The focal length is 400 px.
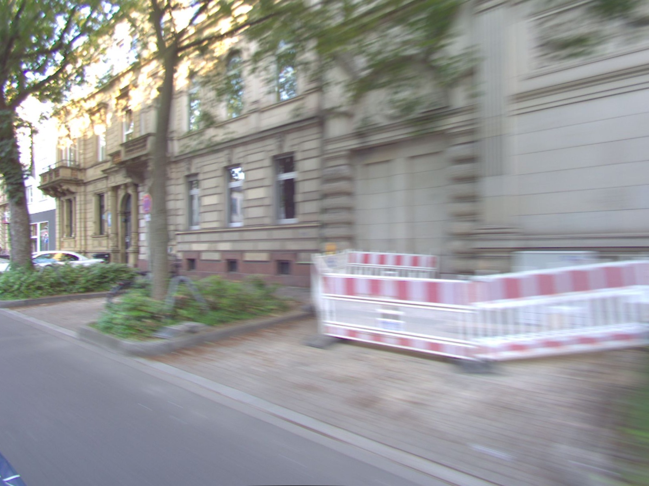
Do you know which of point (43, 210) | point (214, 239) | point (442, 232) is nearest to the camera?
point (442, 232)

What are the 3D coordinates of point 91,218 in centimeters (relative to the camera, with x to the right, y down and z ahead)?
(-1286, -133, 2160)

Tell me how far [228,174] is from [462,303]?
11.4 meters

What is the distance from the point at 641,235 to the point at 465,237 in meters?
2.93

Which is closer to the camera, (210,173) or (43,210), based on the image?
(210,173)

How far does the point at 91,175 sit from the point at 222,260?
497 inches

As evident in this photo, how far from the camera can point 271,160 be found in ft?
42.3

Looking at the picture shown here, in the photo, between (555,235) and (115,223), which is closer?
(555,235)

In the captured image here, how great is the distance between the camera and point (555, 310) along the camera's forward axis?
190 inches

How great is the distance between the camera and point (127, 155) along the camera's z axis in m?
16.9

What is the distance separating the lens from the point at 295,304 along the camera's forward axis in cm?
860

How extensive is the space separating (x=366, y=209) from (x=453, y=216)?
248 centimetres

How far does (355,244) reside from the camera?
11182 mm

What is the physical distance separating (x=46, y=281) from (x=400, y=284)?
10.3 metres

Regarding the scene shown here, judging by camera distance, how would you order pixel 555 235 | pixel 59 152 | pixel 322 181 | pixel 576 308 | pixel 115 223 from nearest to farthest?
pixel 576 308 < pixel 555 235 < pixel 322 181 < pixel 115 223 < pixel 59 152

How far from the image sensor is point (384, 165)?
35.4ft

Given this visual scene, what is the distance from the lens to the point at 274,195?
12949mm

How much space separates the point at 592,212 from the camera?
773 centimetres

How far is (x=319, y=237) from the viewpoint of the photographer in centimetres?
1162

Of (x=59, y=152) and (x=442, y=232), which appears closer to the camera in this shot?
(x=442, y=232)

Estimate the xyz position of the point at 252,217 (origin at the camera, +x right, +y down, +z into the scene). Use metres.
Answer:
(-2.42, -0.84, 13.40)

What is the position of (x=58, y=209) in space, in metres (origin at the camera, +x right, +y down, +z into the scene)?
(-16.71, -2.03, 24.45)

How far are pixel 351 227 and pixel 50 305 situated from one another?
8.08 meters
